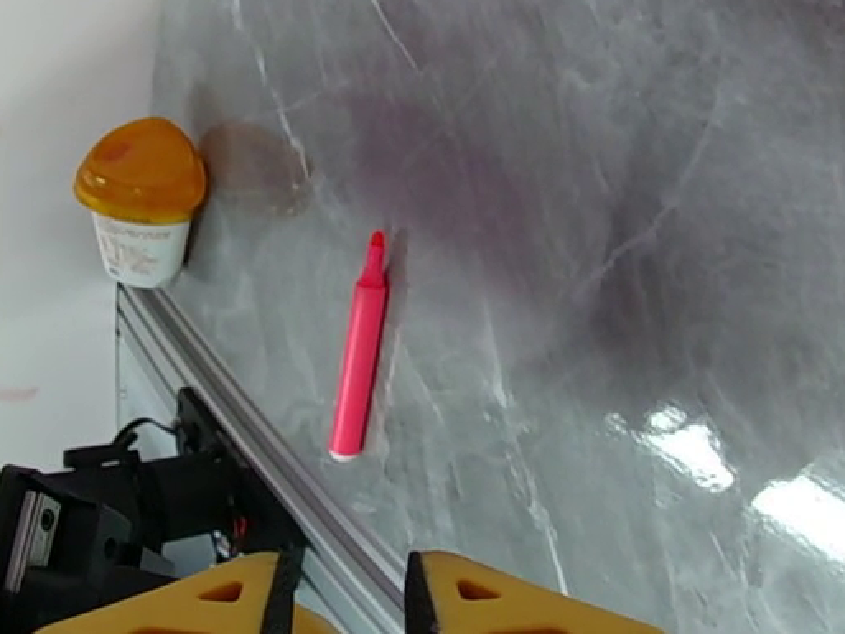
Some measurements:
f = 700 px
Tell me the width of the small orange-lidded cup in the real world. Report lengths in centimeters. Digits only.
8.6
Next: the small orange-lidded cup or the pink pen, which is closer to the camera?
pink pen
